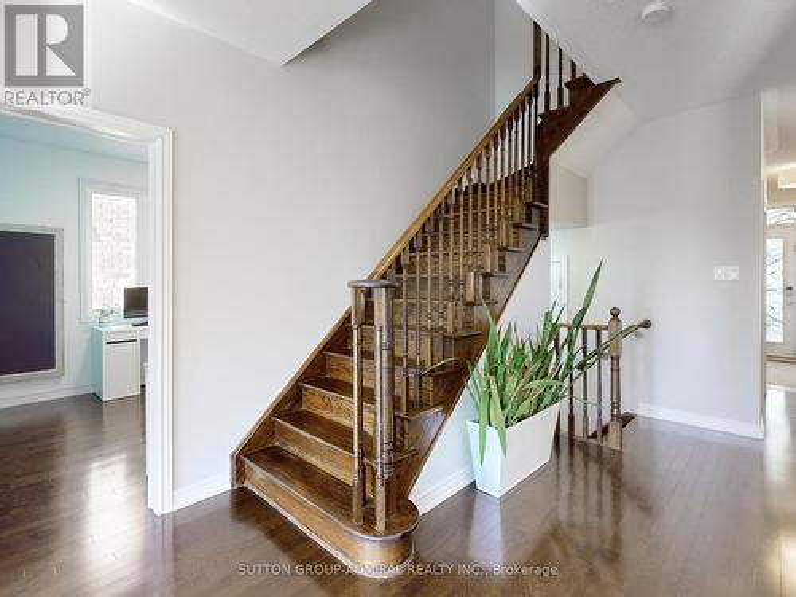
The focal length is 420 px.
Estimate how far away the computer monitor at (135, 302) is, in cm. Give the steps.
Endpoints: (135, 286), (135, 318)
Real size ≈ 37.5 cm
Apparent size = 318 - 286 = 32 px
Depth = focal length × real size / apparent size = 420 × 37.5 / 32 = 492.2 cm
